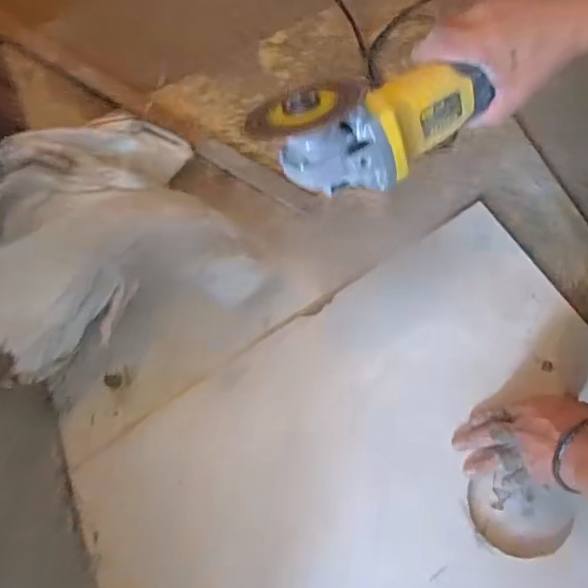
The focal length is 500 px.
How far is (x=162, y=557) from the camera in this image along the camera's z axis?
0.66 metres

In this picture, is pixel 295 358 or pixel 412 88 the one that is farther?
pixel 295 358

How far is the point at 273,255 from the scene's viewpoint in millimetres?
651

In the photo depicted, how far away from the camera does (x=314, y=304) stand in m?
0.65

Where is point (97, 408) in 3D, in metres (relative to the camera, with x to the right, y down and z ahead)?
(-0.227, 0.127, 0.690)

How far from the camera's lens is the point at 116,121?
645 mm

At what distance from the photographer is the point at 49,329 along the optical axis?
0.60 m

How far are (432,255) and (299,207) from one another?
183 mm

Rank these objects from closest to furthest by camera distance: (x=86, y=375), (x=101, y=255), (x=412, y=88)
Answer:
1. (x=412, y=88)
2. (x=101, y=255)
3. (x=86, y=375)

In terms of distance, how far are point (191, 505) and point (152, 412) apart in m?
0.12

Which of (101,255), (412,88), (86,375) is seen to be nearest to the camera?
(412,88)

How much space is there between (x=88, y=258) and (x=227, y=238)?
0.493 feet

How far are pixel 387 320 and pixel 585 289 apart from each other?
0.25 meters

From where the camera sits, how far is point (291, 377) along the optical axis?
66.7cm

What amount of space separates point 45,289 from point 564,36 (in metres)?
0.57

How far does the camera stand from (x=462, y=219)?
61.9 centimetres

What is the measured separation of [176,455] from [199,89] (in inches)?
19.21

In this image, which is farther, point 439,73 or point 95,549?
point 95,549

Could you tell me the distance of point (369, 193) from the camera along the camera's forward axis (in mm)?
643

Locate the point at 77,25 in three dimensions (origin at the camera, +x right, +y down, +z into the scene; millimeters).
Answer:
(-332, -435, 819)

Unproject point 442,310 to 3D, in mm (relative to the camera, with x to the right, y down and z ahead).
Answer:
(195, 15, 632)

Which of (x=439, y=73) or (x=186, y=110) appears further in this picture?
(x=186, y=110)

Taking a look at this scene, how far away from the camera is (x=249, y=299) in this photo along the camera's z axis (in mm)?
656
